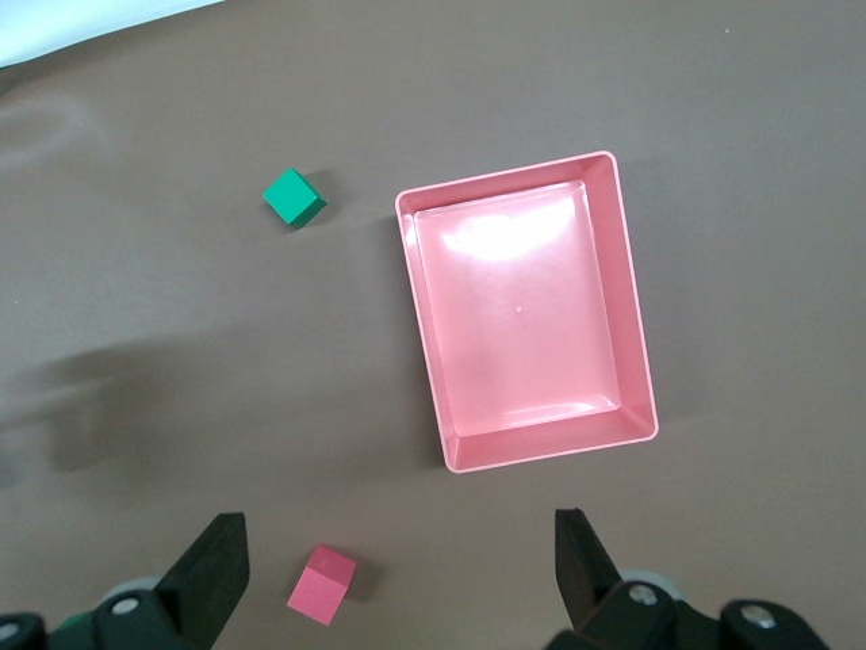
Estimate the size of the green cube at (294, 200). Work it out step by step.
Actual size ~ 5.7 cm
Edges: (276, 180), (310, 217)
Size in the image = sqrt((310 - 276)**2 + (217 - 180)**2) = 50 px
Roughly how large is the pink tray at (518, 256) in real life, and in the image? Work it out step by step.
Actual size ~ 32.6 cm
Edges: (503, 172), (558, 454)
Size in the image = sqrt((558 - 503)**2 + (454 - 172)**2) = 287 px
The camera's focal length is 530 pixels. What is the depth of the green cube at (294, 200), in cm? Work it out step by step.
Depth = focal length * actual size / size in the image = 530 * 5.7 / 50 = 60.4 cm
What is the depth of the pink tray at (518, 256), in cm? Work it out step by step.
Depth = focal length * actual size / size in the image = 530 * 32.6 / 287 = 60.2 cm
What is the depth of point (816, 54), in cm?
62.5
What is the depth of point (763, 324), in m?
0.659
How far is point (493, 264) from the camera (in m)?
0.665
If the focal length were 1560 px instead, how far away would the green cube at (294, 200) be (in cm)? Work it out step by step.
Depth = focal length * actual size / size in the image = 1560 * 5.7 / 50 = 177.8 cm
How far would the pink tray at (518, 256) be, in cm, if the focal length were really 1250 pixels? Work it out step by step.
Depth = focal length * actual size / size in the image = 1250 * 32.6 / 287 = 142.0 cm
